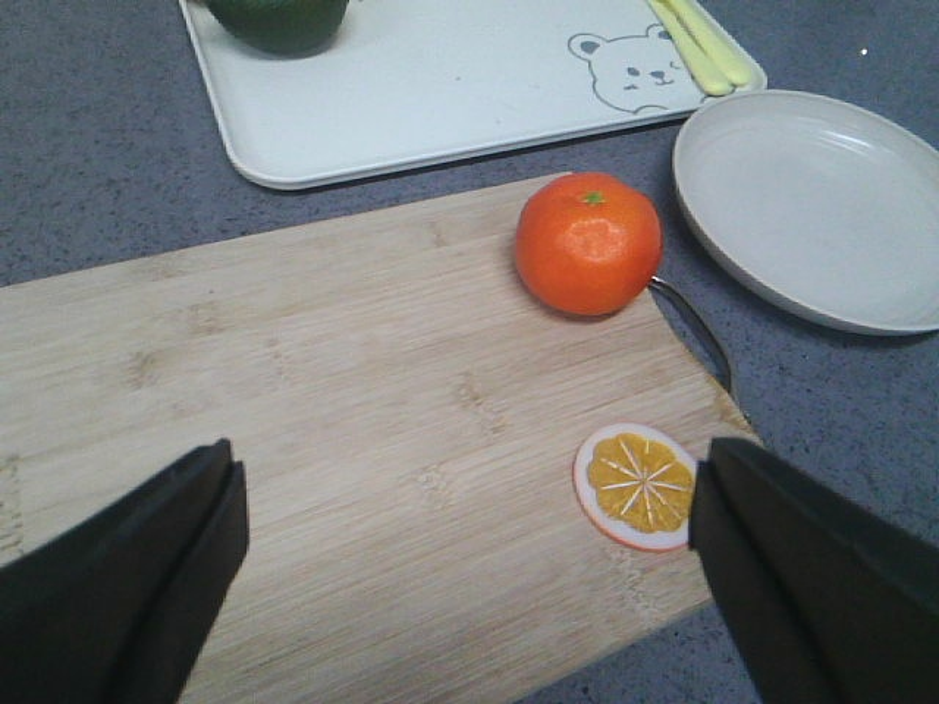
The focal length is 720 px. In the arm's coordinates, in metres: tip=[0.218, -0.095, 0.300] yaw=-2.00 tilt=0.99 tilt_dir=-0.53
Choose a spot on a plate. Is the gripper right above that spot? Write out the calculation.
Plate: pixel (810, 194)
Spot straight below the gripper: (376, 696)
Error right in the image ≈ 0.253 m
Error up in the image ≈ 0.300 m
Image right, in the arm's axes = (cos(yaw), sin(yaw)) = (cos(-2.00), sin(-2.00)) = (-0.416, -0.909)
Image up, in the arm's axes = (-sin(yaw), cos(yaw)) = (0.909, -0.416)
Move = error right × image right + error up × image up = 0.253 × (-0.416, -0.909) + 0.300 × (0.909, -0.416) = (0.167, -0.355) m
New position = tip + move = (0.218, -0.095) + (0.167, -0.355) = (0.385, -0.450) m
Distance to move = √(0.167² + (-0.355)²) = 0.392 m
Lined up (within 0.02 m)? 0.392 ≥ 0.02, so no
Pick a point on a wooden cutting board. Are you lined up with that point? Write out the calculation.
Wooden cutting board: pixel (405, 407)
Spot straight below the gripper: (376, 696)
Error right in the image ≈ 0.004 m
Error up in the image ≈ 0.115 m
Image right, in the arm's axes = (cos(yaw), sin(yaw)) = (cos(-2.00), sin(-2.00)) = (-0.416, -0.909)
Image up, in the arm's axes = (-sin(yaw), cos(yaw)) = (0.909, -0.416)
Move = error right × image right + error up × image up = 0.004 × (-0.416, -0.909) + 0.115 × (0.909, -0.416) = (0.103, -0.051) m
New position = tip + move = (0.218, -0.095) + (0.103, -0.051) = (0.321, -0.146) m
Distance to move = √(0.103² + (-0.051)²) = 0.115 m
Lined up (within 0.02 m)? 0.115 ≥ 0.02, so no
